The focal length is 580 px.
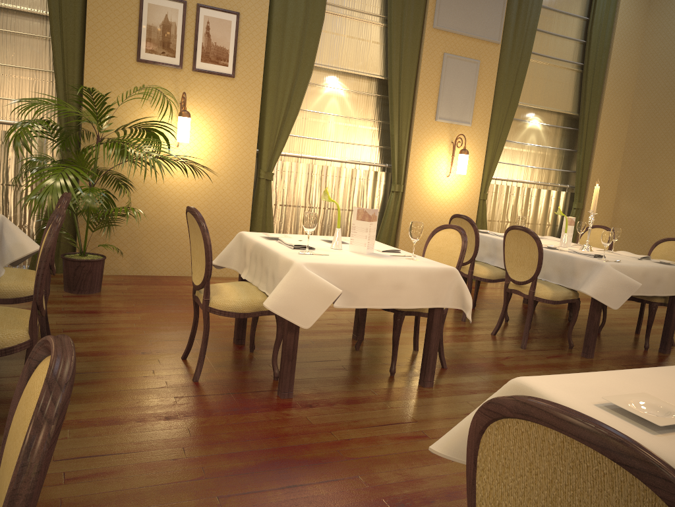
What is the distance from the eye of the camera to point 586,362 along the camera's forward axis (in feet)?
14.6

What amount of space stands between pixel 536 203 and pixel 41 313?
6.84 meters

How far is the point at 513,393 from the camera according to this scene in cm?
154

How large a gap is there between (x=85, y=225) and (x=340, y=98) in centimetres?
301

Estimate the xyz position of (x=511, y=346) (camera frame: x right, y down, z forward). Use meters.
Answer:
(1.38, 0.74, 4.64)

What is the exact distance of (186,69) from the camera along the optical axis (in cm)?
558

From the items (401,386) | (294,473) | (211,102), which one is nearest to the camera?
(294,473)

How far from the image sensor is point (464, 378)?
378cm

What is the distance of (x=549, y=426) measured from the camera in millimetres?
841

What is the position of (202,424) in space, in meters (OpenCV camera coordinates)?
(-0.64, 0.80, 2.75)

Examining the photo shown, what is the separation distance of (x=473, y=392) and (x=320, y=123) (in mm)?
3870

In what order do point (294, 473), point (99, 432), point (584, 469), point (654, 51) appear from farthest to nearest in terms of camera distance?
point (654, 51), point (99, 432), point (294, 473), point (584, 469)

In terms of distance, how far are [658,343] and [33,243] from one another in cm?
513

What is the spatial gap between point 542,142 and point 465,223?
3.30m

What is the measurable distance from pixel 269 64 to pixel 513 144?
3516 mm

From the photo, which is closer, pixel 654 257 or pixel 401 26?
pixel 654 257

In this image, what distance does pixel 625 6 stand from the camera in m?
7.76

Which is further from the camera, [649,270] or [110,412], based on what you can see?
[649,270]

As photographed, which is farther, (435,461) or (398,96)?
(398,96)

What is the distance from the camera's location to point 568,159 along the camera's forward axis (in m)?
8.13

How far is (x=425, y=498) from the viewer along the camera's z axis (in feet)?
7.62

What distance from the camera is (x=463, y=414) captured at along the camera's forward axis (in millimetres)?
3201

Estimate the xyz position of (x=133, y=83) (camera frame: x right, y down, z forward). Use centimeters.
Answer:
(-189, -157, 541)
